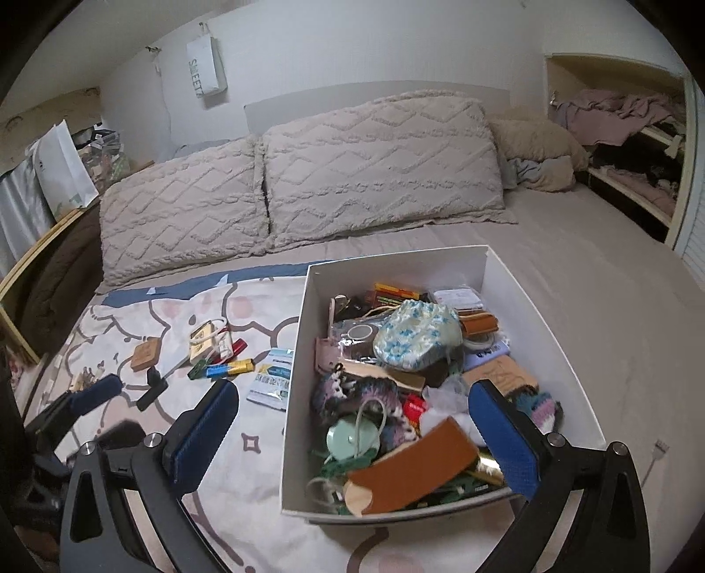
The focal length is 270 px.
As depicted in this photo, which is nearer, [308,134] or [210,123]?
[308,134]

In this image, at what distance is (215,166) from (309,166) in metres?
0.289

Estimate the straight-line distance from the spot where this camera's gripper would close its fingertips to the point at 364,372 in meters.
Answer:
0.159

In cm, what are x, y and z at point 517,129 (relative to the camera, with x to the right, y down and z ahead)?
(57.2, -61.8, 68.9)

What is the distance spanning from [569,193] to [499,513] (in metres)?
1.030

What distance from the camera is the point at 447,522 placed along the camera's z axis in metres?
0.196

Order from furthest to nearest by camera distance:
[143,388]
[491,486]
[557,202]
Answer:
[557,202] > [143,388] > [491,486]

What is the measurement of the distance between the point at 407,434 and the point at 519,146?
3.167 ft

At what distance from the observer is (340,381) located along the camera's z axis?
0.924ft

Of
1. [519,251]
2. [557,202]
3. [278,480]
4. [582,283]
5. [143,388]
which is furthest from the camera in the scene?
[557,202]

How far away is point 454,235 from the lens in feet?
1.994

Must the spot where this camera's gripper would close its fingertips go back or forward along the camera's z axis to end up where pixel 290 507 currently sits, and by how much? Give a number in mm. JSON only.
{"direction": "forward", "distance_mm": 25}

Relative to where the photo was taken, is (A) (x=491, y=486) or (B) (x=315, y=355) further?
(B) (x=315, y=355)

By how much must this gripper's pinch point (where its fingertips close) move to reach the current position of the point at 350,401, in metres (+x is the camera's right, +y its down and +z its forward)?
(-0.005, 0.050, 0.102)

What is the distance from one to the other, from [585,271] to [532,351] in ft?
1.229

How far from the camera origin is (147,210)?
626 mm

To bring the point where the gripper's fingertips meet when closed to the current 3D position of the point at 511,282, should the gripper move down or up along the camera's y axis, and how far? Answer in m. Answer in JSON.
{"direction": "up", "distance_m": 0.063}

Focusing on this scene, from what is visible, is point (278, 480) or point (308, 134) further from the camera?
point (308, 134)

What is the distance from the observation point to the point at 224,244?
0.663 meters

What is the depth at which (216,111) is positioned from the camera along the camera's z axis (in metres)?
0.855

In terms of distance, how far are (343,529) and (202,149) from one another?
41.17 inches

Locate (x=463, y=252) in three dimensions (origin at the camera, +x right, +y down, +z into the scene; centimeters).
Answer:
(15.4, -7.3, 36.1)

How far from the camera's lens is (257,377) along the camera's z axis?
1.174 ft

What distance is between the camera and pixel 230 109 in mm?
861

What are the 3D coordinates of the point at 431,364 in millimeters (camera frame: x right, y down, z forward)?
(82, 65, 280)

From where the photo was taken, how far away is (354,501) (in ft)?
0.589

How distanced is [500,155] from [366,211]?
52.3 centimetres
